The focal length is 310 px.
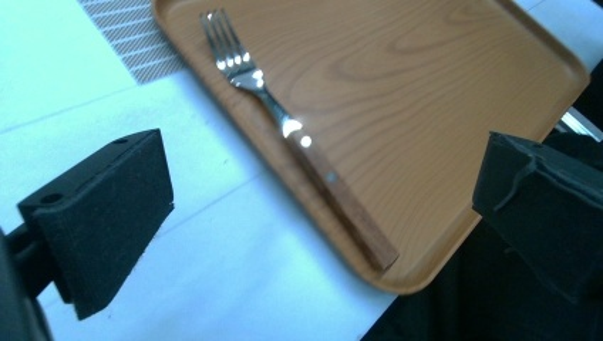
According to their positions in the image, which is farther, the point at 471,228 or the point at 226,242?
the point at 471,228

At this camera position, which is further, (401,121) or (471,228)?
(401,121)

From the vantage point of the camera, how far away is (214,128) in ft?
0.641

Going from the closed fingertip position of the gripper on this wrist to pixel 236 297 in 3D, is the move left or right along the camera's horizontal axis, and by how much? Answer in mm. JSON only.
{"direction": "left", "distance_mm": 38}

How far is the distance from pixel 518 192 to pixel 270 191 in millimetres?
135

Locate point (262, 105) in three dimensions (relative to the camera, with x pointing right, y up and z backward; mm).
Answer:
(-27, 44, -209)

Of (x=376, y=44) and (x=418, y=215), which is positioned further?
(x=376, y=44)

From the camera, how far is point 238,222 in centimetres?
17.3

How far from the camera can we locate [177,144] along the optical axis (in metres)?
0.183

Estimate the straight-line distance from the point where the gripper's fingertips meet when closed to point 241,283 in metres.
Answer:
0.089

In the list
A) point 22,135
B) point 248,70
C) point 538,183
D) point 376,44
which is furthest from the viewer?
point 376,44

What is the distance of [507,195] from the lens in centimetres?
7.6

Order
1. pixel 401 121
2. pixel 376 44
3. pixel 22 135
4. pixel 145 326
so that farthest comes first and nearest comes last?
pixel 376 44, pixel 401 121, pixel 22 135, pixel 145 326

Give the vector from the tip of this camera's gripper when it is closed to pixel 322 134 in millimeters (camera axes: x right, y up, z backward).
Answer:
(9, 20, -105)

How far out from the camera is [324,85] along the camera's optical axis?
232 millimetres

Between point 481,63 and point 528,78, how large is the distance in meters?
0.058

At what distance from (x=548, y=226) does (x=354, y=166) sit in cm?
14.4

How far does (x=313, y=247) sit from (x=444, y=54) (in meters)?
0.232

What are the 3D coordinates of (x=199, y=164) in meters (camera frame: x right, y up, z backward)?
(-0.060, 0.004, -0.182)

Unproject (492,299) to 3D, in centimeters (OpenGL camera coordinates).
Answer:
(12.9, -8.6, -20.6)

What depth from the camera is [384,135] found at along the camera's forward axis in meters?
0.228

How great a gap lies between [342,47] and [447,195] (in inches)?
5.68

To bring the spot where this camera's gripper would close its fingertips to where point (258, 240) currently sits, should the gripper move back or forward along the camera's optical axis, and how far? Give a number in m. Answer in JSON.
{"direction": "forward", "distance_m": 0.064}

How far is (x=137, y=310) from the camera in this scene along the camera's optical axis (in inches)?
5.57

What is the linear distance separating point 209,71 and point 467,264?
0.228 m

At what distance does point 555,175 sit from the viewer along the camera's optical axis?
0.065 meters

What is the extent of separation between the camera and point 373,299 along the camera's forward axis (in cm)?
17.6
